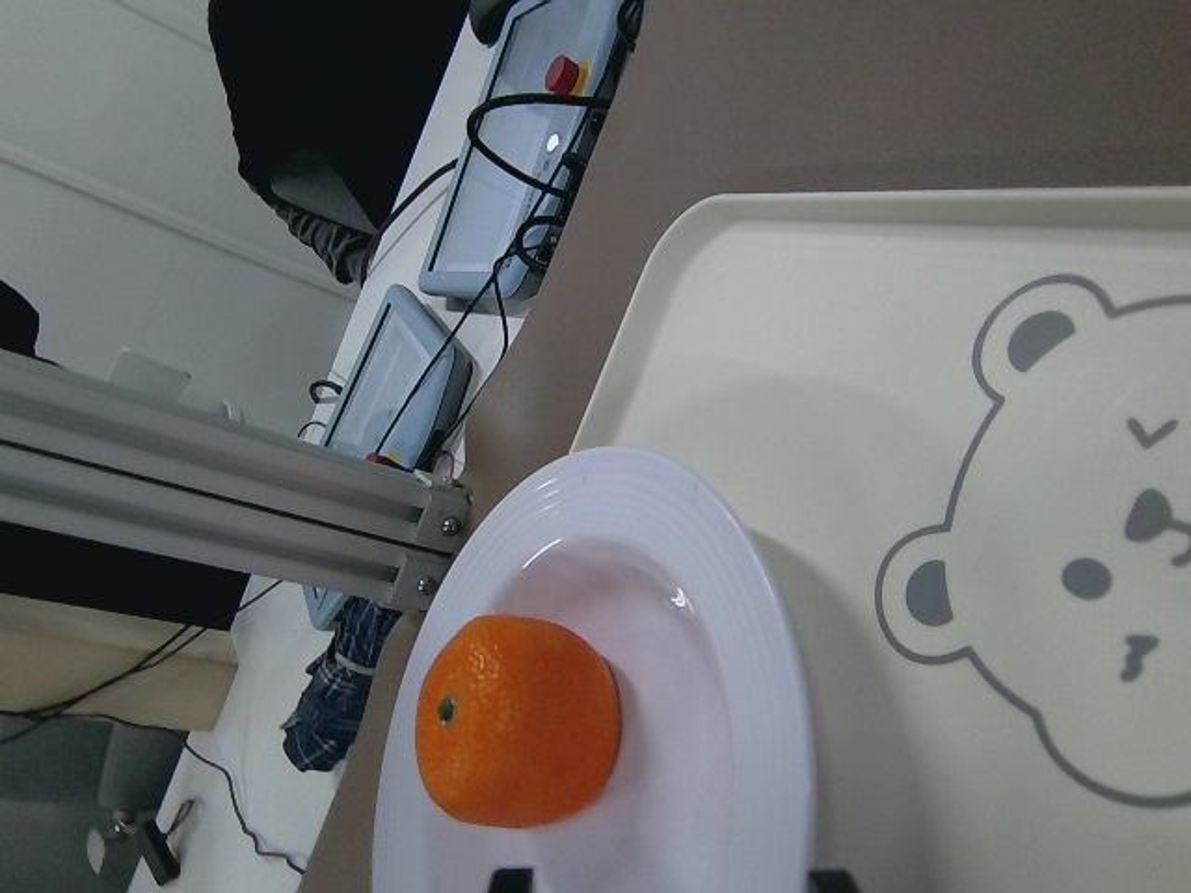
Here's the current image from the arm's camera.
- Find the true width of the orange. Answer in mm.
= 60
